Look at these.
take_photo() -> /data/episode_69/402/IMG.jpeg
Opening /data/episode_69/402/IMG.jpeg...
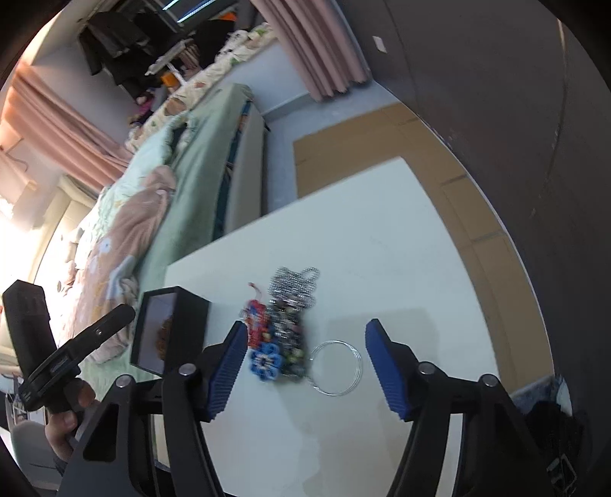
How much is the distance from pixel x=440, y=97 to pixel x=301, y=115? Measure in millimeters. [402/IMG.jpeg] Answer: about 1049 millimeters
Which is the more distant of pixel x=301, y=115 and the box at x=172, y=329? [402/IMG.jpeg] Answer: pixel x=301, y=115
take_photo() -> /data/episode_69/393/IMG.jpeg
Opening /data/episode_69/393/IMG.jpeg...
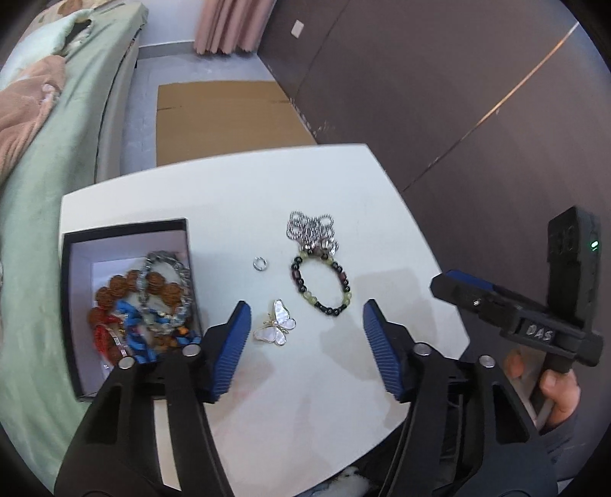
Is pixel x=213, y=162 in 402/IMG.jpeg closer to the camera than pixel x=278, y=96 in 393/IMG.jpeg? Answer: yes
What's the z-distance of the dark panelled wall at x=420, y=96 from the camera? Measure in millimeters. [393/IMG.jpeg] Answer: about 551 millimeters
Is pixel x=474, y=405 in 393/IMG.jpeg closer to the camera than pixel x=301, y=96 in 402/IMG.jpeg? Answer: yes
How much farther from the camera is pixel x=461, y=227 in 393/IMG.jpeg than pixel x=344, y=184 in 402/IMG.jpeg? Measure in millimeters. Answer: 284 millimeters
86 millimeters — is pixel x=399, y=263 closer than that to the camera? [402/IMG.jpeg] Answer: no
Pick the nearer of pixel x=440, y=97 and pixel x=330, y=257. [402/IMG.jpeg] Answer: pixel x=330, y=257
